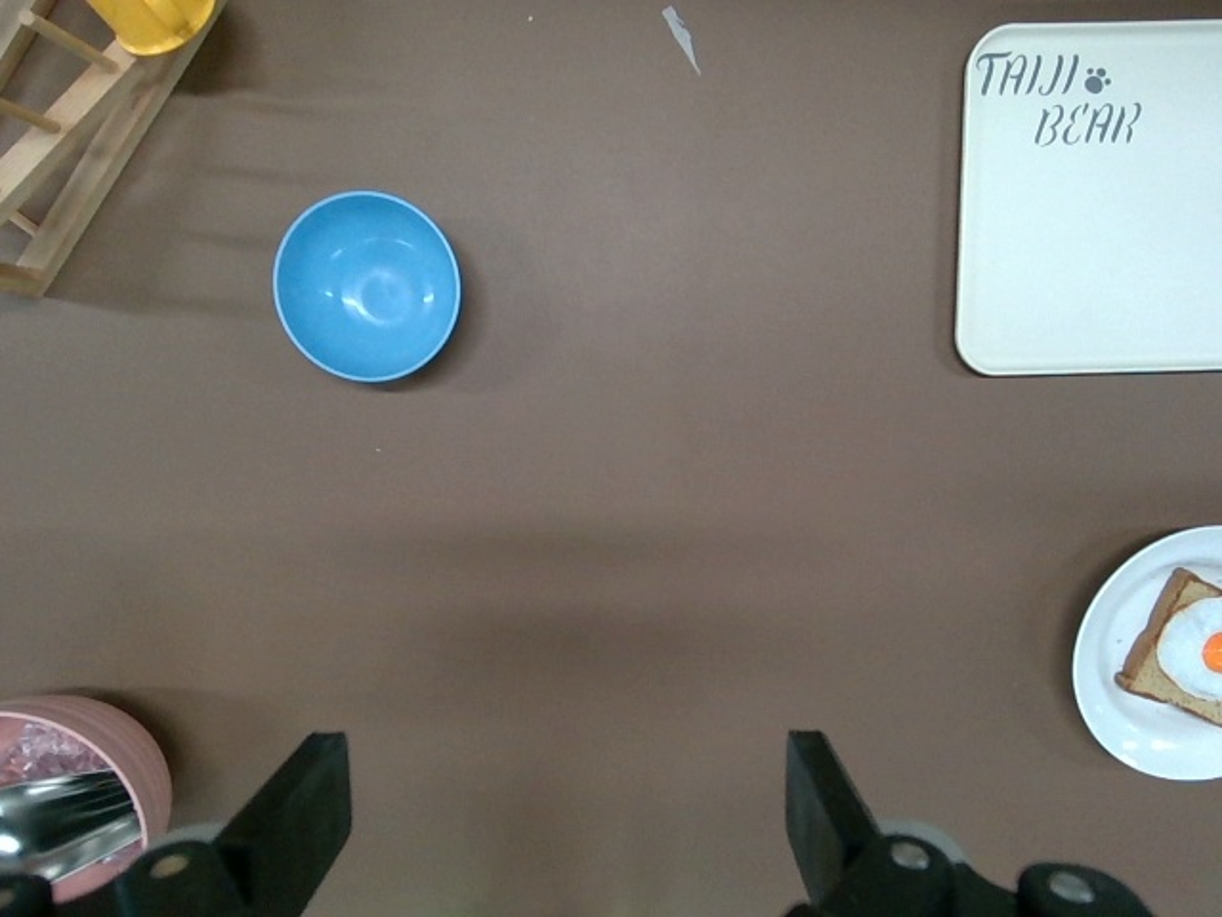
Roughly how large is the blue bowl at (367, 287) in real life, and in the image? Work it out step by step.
Real size ≈ 13.5 cm
Edge pixels: (366, 191), (366, 381)
Size in the image = 381 - 191 = 190 px
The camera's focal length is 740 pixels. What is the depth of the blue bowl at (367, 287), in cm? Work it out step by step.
Distance = focal length × real size / size in the image = 740 × 13.5 / 190 = 52.6 cm
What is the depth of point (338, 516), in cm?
60.6
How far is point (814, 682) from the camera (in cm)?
63.6
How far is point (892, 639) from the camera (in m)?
0.633
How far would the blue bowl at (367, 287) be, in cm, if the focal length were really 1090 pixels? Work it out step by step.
Distance = focal length × real size / size in the image = 1090 × 13.5 / 190 = 77.4 cm
